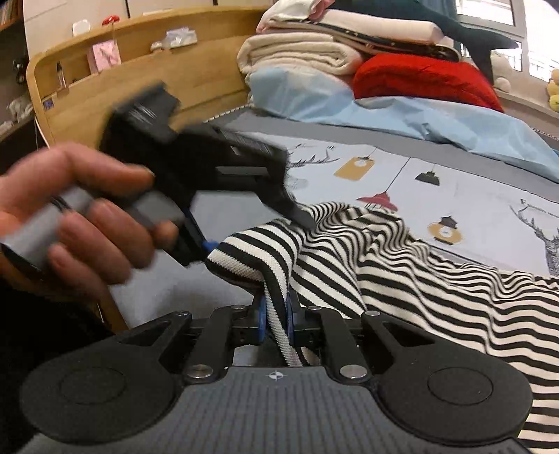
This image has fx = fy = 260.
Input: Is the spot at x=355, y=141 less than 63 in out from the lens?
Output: Yes.
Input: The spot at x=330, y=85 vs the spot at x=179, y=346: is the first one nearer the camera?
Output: No.
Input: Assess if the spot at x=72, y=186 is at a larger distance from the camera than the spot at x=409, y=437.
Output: Yes.
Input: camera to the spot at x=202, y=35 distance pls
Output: 37.2 in.
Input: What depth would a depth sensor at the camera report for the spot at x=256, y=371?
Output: 2.3 in.
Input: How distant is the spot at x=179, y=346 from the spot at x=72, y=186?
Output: 5.5 in.
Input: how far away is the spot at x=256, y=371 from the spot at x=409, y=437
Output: 1.5 in.
